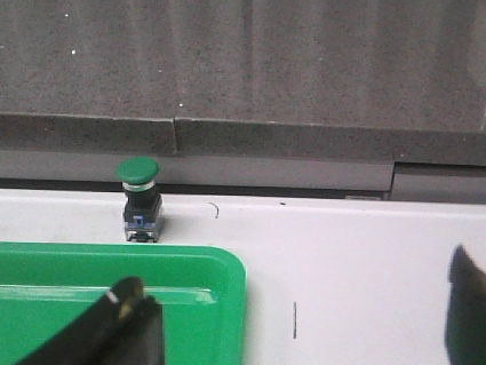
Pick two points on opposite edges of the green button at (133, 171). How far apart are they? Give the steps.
Real size ≈ 3.6 cm
Opposite edges: (117, 176), (157, 166)
Apparent size = √((157 − 117)² + (176 − 166)²) = 41 px
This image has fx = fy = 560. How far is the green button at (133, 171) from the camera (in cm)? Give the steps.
Distance from the camera = focal length × real size ÷ apparent size = 560 × 3.6 ÷ 41 = 49.2 cm
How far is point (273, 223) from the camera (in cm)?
56.7
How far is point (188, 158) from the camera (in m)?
0.582
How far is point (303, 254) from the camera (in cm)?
53.2
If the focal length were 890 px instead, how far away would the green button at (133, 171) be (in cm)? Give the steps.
Distance from the camera = focal length × real size ÷ apparent size = 890 × 3.6 ÷ 41 = 78.1 cm
